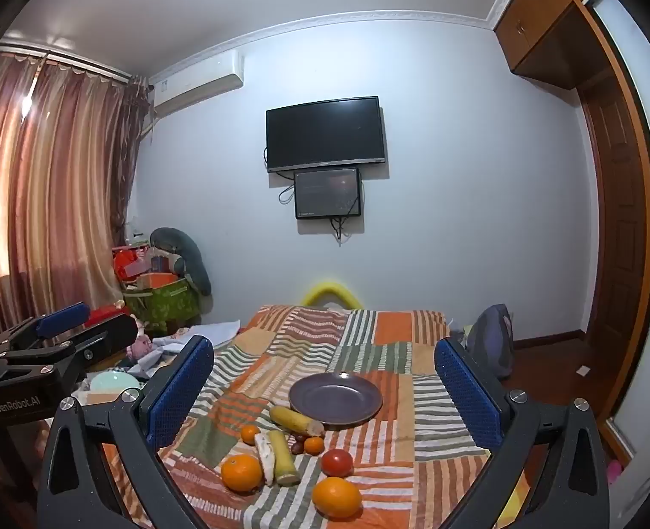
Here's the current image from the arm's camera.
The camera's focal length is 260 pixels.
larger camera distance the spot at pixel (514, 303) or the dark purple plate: The spot at pixel (514, 303)
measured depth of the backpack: 127 centimeters
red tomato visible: Yes
